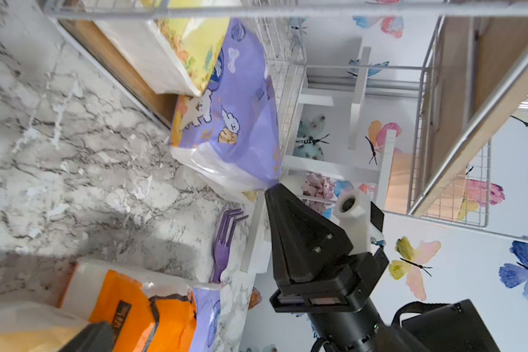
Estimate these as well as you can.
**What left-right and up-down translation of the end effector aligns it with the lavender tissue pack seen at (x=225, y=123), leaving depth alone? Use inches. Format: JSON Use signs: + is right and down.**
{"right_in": -0.6, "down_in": -0.1}

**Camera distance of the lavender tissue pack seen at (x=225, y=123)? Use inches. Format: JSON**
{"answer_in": 10.2}

